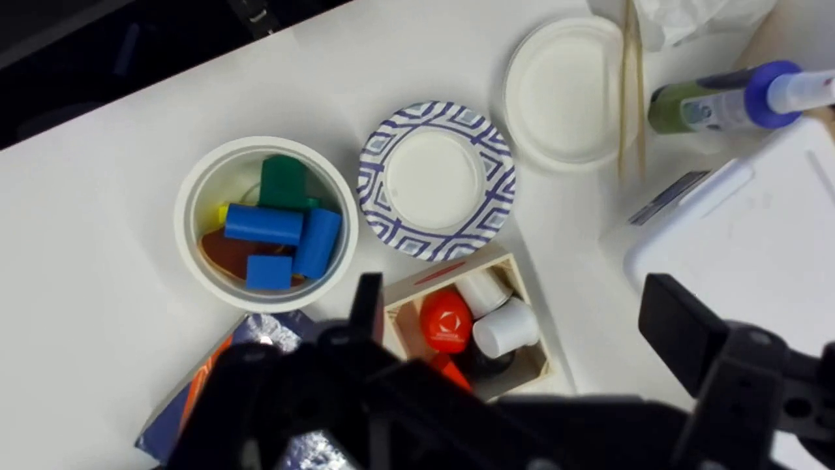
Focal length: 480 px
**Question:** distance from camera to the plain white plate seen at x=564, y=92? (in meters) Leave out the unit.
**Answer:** 0.486

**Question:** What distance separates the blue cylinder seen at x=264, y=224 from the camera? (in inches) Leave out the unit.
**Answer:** 16.1

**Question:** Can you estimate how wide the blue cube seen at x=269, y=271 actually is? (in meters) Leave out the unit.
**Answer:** 0.038

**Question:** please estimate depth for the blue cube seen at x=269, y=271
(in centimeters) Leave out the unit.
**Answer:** 42.0

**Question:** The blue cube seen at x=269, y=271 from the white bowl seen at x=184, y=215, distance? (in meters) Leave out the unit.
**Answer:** 0.084

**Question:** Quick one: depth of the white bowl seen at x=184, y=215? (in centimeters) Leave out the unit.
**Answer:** 40.4

